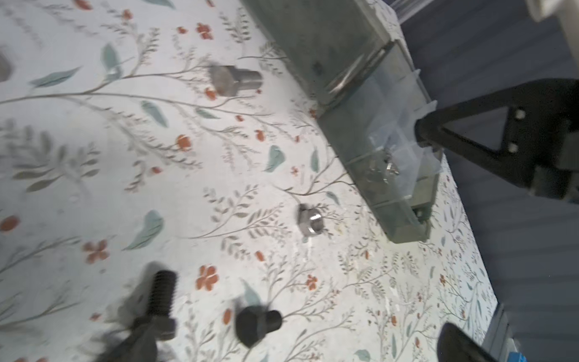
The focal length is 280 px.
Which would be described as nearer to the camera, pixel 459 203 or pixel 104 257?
pixel 104 257

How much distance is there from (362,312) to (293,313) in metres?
0.102

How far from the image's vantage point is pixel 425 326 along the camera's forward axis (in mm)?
387

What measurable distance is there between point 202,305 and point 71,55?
0.170m

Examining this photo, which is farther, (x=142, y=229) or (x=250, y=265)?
(x=250, y=265)

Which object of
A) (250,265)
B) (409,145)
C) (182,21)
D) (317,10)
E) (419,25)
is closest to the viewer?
(250,265)

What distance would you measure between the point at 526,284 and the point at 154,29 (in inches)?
31.97

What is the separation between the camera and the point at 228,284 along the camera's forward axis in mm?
209

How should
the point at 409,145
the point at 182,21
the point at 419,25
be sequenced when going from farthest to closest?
the point at 419,25, the point at 409,145, the point at 182,21

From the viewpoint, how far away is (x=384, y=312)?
0.331 metres

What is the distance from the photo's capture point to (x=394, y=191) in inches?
13.15

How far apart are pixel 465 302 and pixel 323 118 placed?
0.422 m

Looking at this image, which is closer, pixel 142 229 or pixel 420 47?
pixel 142 229

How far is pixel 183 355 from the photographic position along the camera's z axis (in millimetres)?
176

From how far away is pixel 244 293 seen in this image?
8.50 inches

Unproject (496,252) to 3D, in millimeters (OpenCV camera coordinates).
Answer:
(485, 156, 651)

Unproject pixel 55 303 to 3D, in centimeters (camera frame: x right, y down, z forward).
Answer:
(-11.6, 5.6, 14.4)

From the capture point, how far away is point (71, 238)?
15.5cm

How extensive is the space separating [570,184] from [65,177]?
0.950 feet

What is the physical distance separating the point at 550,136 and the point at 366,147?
0.164m

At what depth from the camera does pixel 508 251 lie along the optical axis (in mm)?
636

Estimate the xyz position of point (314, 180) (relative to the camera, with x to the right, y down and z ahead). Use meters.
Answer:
(0.028, -0.001, 0.310)

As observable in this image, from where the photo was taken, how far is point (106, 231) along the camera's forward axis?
0.167m
